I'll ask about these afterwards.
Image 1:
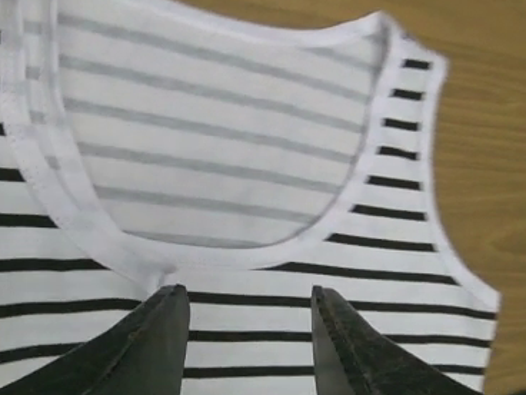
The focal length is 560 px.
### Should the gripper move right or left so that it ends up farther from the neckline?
Right.

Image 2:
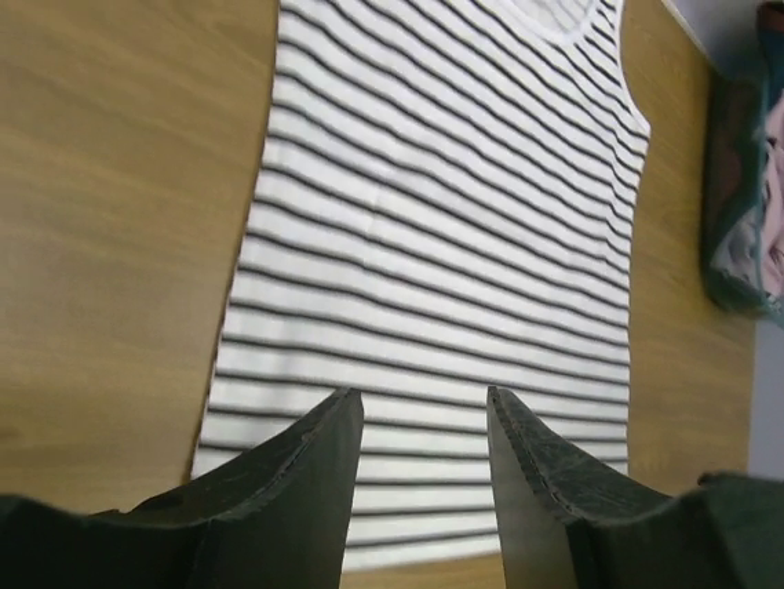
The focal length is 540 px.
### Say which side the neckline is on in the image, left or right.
Right.

